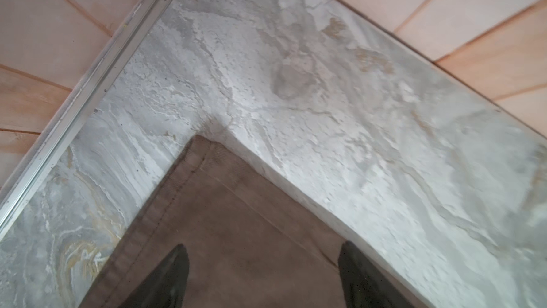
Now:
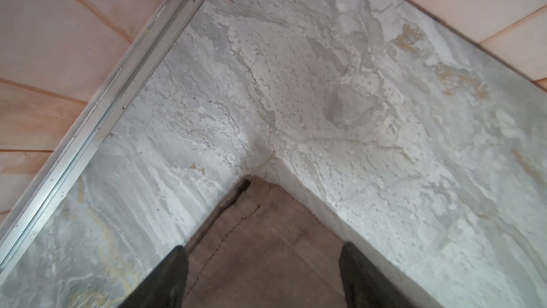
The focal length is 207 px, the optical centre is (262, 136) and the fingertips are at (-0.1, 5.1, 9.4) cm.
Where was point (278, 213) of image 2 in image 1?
[220, 165]
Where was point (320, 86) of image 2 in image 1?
[267, 67]
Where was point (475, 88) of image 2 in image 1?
[384, 66]
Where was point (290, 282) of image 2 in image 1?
[233, 219]
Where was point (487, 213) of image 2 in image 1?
[393, 159]
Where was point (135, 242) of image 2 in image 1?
[118, 198]
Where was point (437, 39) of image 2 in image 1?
[355, 29]
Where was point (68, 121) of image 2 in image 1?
[54, 105]
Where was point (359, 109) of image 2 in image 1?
[297, 84]
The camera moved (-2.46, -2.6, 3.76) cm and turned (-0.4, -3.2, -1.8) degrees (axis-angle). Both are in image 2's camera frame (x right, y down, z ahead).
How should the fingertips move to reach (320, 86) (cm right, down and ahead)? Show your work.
Same point in image 1: (267, 67)
Lens distortion: small
Without the rotation = (267, 67) rotated by (0.4, 3.2, 1.8) degrees = (281, 66)
Parallax in x = 281 − 320 = -39 px
Pixels from centre = 281 − 262 = 19 px
Depth = (focal length × move right − pixels from centre × move ahead) ÷ parallax = (207 × (-2.46) − 19 × 3.76) ÷ (-39) = (-509.22 − 71.44) ÷ (-39) = -580.66 ÷ (-39) = 14.9 cm
Right of the camera ≈ 4.2 cm
Down from the camera ≈ -3.3 cm
From the fingertips = (right, down, depth) − fingertips = (4.2, -3.3, 14.9) − (-0.1, 5.1, 9.4) = (4.3, -8.4, 5.5) cm
Is that point where the fingertips would close? no
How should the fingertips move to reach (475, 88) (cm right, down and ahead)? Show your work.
Same point in image 1: (384, 66)
Lens distortion: small
Without the rotation = (384, 66) rotated by (0.4, 3.2, 1.8) degrees = (403, 66)
Parallax in x = 403 − 475 = -72 px
Pixels from centre = 403 − 262 = 141 px
Depth = (focal length × move right − pixels from centre × move ahead) ÷ parallax = (207 × (-2.46) − 141 × 3.76) ÷ (-72) = (-509.22 − 530.16) ÷ (-72) = -1039.38 ÷ (-72) = 14.4 cm
Right of the camera ≈ 14.9 cm
Down from the camera ≈ -3.1 cm
From the fingertips = (right, down, depth) − fingertips = (14.9, -3.1, 14.4) − (-0.1, 5.1, 9.4) = (15.0, -8.2, 5.0) cm
Is that point where the fingertips would close? no
